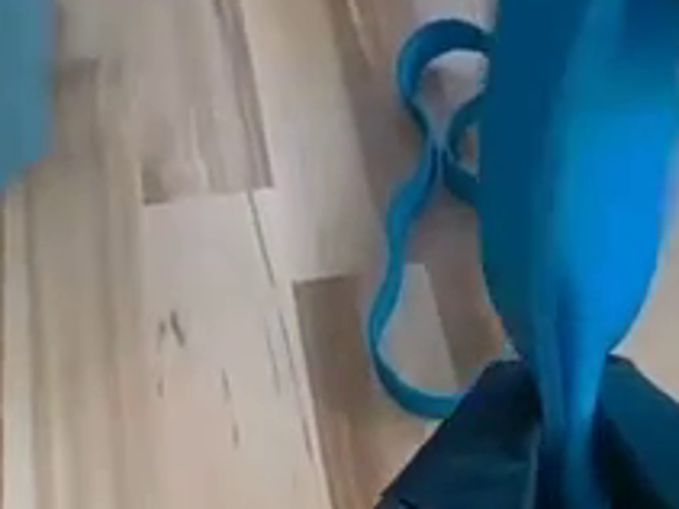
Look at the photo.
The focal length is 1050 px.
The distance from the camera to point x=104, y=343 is 32.9 cm.
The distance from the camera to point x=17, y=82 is 31.3 cm.
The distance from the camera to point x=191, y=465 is 30.6 cm.
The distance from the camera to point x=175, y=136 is 37.7 cm.
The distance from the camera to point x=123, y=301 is 33.8 cm.
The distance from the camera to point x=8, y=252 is 34.9 cm.
